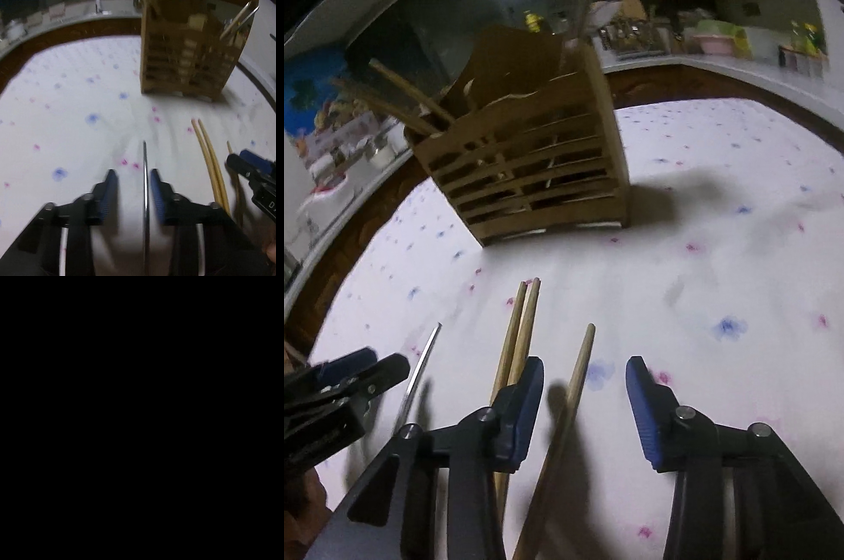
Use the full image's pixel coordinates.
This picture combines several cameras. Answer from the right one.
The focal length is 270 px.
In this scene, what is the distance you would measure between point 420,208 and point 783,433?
1.788 feet

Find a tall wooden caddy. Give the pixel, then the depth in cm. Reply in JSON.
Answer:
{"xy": [534, 172], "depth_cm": 17.5}

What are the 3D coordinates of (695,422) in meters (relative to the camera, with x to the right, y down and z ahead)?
(0.041, 0.044, 0.067)

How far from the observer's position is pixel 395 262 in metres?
0.311

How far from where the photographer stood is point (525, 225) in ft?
0.709

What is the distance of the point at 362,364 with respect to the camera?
148 millimetres

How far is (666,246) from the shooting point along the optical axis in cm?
16.5

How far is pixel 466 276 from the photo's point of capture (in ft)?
0.731

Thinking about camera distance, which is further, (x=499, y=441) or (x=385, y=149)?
(x=385, y=149)

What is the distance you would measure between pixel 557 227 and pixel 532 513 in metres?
0.200

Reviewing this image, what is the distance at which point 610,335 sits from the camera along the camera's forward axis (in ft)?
0.456

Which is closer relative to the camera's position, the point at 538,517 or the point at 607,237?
the point at 538,517

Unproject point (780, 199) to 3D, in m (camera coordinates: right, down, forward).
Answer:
(0.170, -0.068, 0.153)

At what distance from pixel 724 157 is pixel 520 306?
242 millimetres

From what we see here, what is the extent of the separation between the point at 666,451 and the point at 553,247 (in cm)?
16.6

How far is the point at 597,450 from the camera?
3.99 inches

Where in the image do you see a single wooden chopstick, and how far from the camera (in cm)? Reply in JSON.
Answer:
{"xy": [580, 375], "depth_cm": 13.0}

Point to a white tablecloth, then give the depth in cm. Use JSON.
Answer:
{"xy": [771, 301], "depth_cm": 11.2}

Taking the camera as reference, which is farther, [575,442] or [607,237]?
[607,237]

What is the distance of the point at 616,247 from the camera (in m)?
0.181
